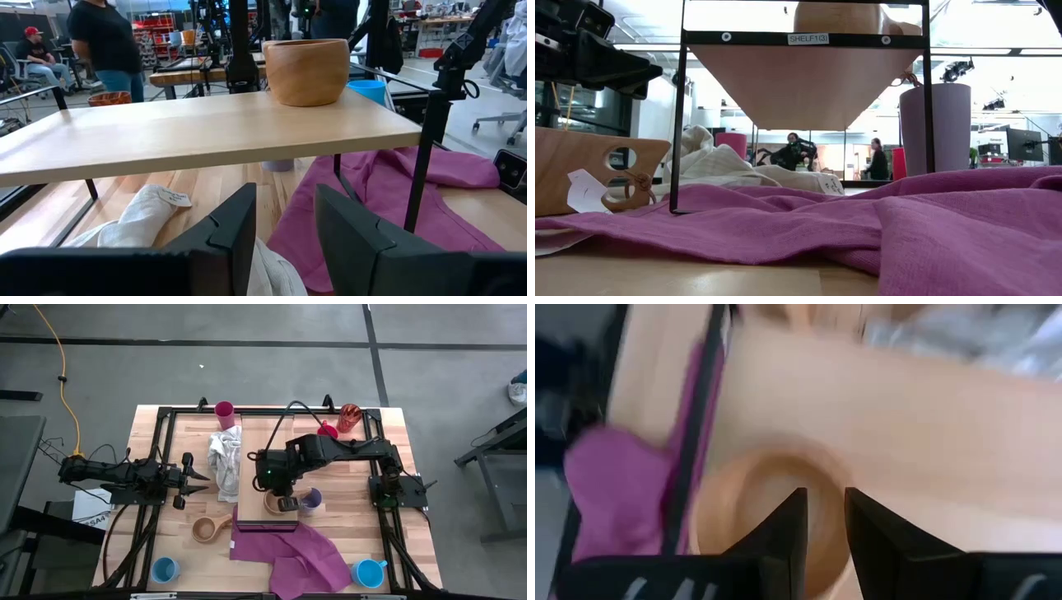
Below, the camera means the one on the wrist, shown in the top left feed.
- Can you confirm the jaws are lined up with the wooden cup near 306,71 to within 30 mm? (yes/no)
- No.
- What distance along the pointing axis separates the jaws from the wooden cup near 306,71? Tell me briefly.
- Approximately 185 mm.
